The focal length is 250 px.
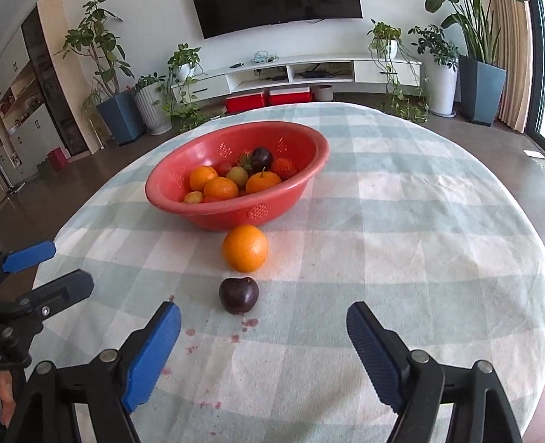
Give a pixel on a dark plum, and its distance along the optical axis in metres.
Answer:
(239, 295), 0.172 metres

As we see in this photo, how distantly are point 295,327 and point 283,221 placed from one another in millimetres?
111

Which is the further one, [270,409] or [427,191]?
[427,191]

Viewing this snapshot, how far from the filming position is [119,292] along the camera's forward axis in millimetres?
214

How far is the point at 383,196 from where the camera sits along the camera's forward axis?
25.6 cm

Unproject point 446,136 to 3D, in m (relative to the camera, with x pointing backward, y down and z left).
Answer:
(-1.345, -0.590, -1.174)

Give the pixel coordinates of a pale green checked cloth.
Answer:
(406, 248)

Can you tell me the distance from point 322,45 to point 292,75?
0.419m

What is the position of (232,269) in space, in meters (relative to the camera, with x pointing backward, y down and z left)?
(-0.217, 0.042, 0.035)

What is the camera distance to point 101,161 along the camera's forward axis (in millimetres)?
2102

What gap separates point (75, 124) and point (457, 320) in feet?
11.376

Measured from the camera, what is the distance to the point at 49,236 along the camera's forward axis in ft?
4.380

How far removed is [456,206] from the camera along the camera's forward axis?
0.228m

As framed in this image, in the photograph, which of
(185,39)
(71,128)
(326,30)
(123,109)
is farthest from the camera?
(71,128)

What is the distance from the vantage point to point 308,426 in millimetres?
113

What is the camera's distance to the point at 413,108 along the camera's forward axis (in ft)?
4.975

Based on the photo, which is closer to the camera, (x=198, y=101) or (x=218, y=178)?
(x=218, y=178)

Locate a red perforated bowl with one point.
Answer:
(220, 215)

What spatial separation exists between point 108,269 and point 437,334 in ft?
1.054

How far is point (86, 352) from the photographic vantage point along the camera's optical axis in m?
0.163
